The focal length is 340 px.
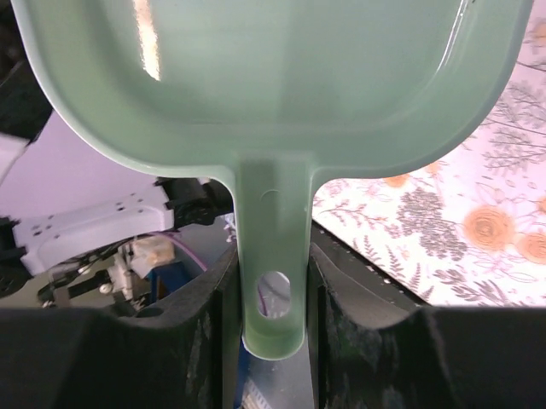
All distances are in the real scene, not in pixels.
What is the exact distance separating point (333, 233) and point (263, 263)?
35.0 centimetres

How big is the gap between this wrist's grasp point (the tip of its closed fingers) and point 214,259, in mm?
645

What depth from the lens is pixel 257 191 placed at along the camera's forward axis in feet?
0.362

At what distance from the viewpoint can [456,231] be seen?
327mm

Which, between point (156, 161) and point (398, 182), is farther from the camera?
point (398, 182)

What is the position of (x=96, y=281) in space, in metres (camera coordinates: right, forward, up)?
(-0.755, 1.394, -0.309)

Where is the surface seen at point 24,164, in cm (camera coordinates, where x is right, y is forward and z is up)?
(-49.6, 65.0, 8.7)

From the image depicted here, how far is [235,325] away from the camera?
0.373 ft

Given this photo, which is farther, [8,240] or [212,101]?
[8,240]

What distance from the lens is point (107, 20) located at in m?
0.109

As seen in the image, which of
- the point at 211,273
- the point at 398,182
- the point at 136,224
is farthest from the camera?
the point at 136,224

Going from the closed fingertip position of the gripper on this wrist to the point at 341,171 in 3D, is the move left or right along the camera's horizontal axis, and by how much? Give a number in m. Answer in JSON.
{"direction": "right", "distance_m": 0.023}

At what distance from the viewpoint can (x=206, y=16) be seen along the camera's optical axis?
0.111 meters

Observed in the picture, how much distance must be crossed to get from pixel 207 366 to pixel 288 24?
0.346 feet

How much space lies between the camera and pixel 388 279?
1.325 feet

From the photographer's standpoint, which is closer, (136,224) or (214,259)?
(136,224)

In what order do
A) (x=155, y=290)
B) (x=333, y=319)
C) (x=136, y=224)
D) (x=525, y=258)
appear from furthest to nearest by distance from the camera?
(x=155, y=290), (x=136, y=224), (x=525, y=258), (x=333, y=319)

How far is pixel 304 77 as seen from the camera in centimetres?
11.8

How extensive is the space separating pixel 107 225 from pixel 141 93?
404 millimetres

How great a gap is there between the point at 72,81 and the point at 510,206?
326 millimetres

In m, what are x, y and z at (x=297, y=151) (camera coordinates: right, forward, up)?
(0.007, 0.110, 0.019)

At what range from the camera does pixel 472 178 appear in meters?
0.307

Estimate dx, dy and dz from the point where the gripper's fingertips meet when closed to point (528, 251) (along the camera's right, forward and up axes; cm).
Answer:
(21.8, 13.4, -1.8)

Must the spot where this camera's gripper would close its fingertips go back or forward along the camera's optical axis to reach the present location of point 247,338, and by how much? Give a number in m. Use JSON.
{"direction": "back", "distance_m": 0.020}

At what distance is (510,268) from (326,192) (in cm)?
22.6

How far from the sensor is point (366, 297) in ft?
0.277

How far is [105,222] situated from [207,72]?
0.417 m
